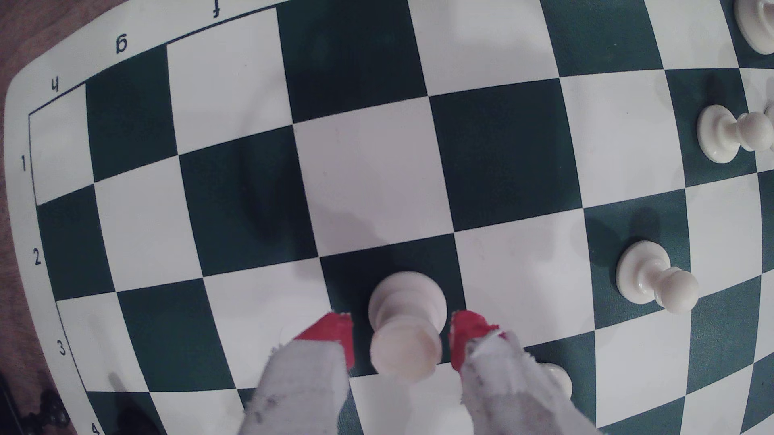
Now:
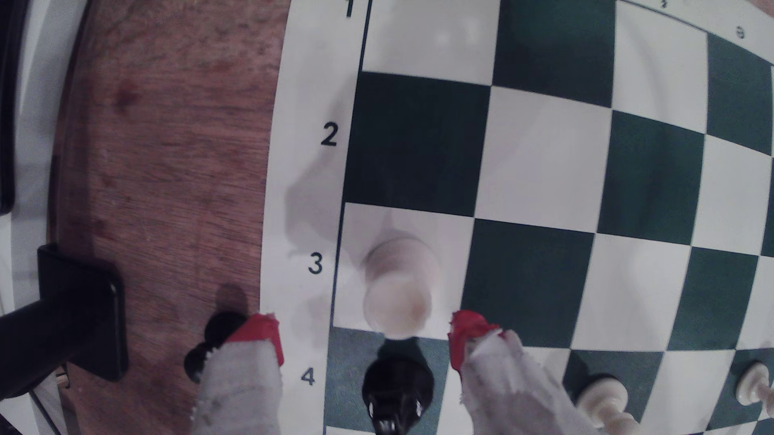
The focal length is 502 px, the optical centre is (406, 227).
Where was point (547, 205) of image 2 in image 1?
[157, 266]
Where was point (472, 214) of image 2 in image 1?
[115, 290]
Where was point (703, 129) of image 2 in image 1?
[290, 121]
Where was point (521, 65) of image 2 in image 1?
[107, 154]
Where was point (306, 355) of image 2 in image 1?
[87, 413]
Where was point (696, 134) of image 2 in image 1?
[282, 131]
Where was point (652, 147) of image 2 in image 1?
[229, 172]
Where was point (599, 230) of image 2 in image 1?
[206, 274]
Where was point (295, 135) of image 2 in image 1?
[25, 262]
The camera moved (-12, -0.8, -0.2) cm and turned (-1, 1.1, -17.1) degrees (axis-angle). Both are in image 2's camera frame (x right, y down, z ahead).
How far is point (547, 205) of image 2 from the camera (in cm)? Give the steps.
In image 1: (157, 266)
Lens distortion: too large to triangulate
Depth by eye: about 13.8 cm
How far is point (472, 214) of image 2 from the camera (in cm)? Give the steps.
In image 1: (115, 290)
Lens distortion: too large to triangulate
Depth by eye: about 13.9 cm
